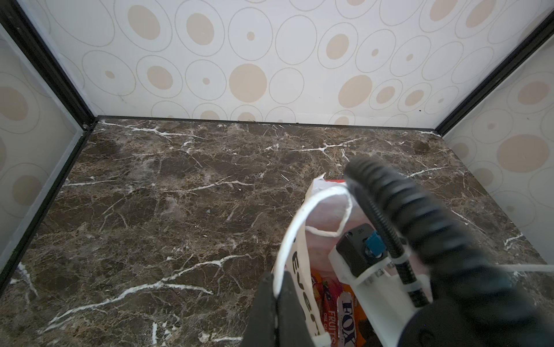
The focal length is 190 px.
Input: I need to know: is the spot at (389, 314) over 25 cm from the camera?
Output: no
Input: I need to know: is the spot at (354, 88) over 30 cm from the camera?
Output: yes
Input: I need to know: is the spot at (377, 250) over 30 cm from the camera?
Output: no
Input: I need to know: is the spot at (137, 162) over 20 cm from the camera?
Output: yes
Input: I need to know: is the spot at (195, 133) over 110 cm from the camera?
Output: no
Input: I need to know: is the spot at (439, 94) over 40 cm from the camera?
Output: yes
